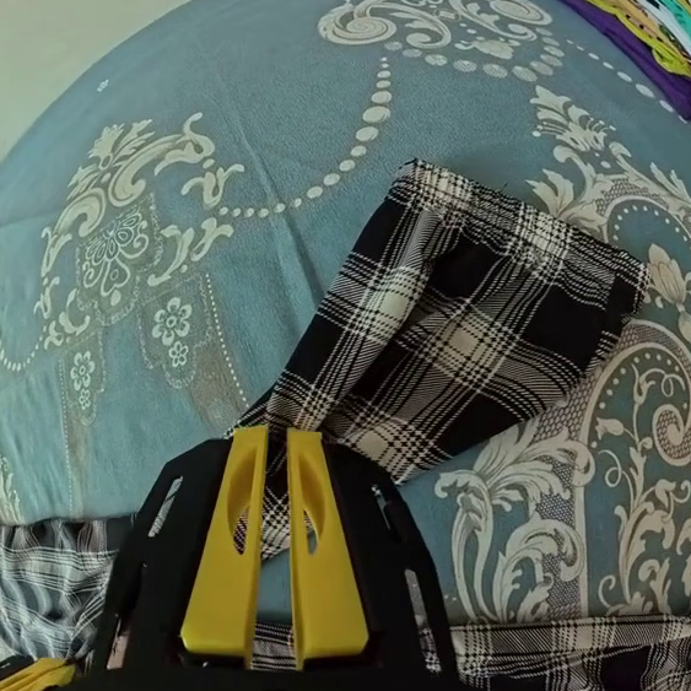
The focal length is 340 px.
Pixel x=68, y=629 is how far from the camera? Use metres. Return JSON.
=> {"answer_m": 0.178}
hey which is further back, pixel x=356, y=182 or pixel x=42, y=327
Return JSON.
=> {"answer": "pixel x=42, y=327"}
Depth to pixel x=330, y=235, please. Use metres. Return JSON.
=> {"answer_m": 0.216}
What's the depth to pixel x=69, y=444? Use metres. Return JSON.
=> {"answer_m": 0.231}
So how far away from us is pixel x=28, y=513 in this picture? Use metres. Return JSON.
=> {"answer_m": 0.232}
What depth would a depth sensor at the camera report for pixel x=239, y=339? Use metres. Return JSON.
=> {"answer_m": 0.212}
